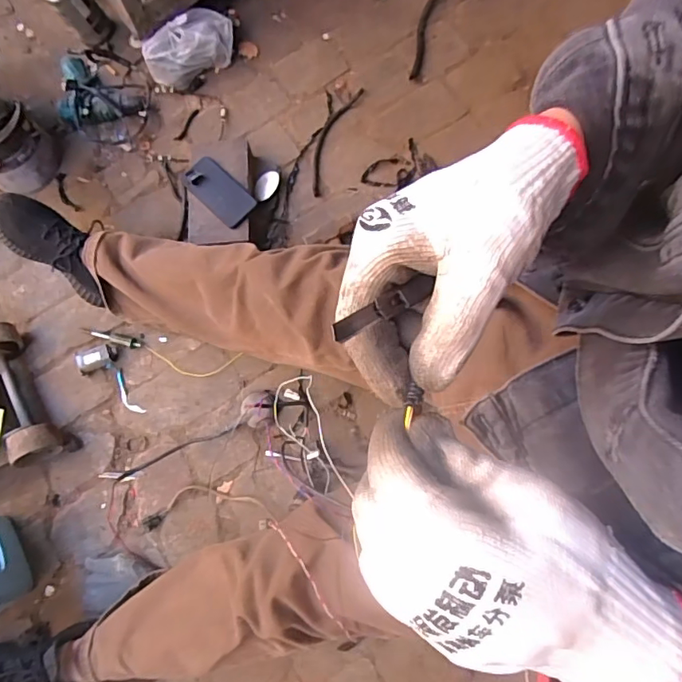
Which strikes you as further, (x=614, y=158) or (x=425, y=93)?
(x=425, y=93)

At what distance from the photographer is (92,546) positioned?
0.85 metres

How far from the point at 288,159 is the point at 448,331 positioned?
2.930 ft

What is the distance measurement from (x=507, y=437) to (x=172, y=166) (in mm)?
867

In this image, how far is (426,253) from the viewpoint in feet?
0.77

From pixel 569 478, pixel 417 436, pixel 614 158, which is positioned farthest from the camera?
pixel 569 478

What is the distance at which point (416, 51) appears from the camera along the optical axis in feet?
3.55

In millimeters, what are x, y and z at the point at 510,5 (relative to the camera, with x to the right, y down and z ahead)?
(358, -721, 1124)

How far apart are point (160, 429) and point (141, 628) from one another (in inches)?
12.89

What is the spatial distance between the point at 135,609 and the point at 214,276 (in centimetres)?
49.4

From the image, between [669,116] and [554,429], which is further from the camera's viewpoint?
[554,429]

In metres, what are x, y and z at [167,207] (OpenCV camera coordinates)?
(-0.351, -0.266, 0.994)

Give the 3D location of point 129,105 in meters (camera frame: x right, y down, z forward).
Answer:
(-0.433, -0.475, 1.003)

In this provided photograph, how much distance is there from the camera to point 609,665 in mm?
205

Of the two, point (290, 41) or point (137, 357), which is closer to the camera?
point (137, 357)

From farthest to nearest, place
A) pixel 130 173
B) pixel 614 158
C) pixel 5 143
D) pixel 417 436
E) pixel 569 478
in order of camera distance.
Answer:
pixel 130 173 > pixel 5 143 > pixel 569 478 > pixel 614 158 > pixel 417 436

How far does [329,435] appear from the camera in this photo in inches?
35.38

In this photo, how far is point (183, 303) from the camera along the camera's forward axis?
80.0 cm

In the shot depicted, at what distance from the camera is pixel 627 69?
0.27 meters

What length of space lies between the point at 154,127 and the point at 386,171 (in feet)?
1.59

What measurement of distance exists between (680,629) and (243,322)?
1.933ft

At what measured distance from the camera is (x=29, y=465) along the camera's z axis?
86.6cm

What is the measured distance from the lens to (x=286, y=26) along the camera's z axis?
1.09m
